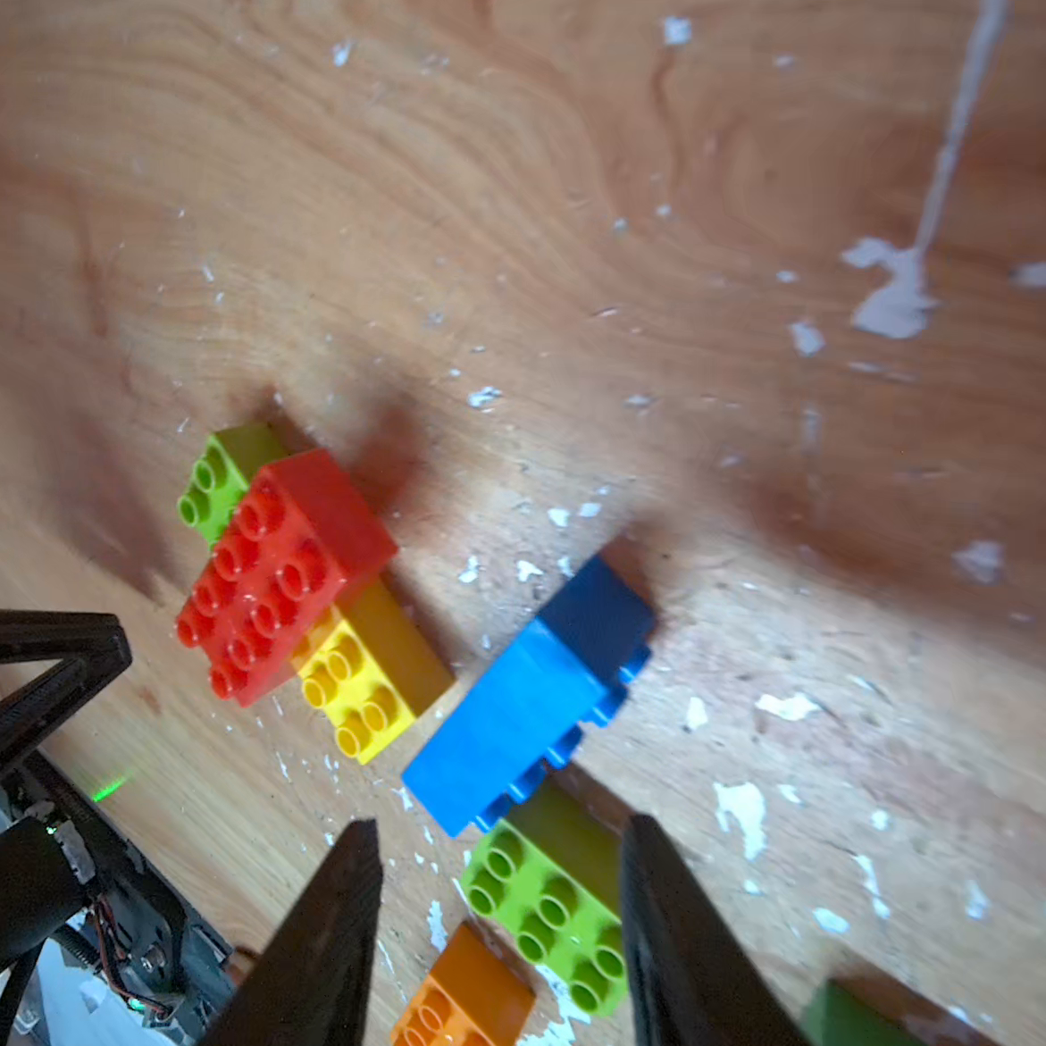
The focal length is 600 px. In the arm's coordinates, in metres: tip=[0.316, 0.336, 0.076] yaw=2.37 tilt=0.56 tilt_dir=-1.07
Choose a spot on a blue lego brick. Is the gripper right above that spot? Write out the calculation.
Blue lego brick: at (565, 669)
Going straight down, the gripper lands at: (589, 736)
Error right in the picture ≈ -0.003 m
Error up in the picture ≈ 0.015 m
Picture right, in the arm's axes = (cos(yaw), sin(yaw)) = (cos(2.37), sin(2.37)) = (-0.717, 0.697)
Picture up, in the arm's axes = (-sin(yaw), cos(yaw)) = (-0.697, -0.717)
Move = error right × picture right + error up × picture up = -0.003 × (-0.717, 0.697) + 0.015 × (-0.697, -0.717) = (-0.008, -0.013) m
Target = tip + move = (0.316, 0.336) + (-0.008, -0.013) = (0.308, 0.323) m
Distance to move = √((-0.008)² + (-0.013)²) = 0.015 m
Lined up (within 0.02 m)? 0.015 < 0.02, so yes
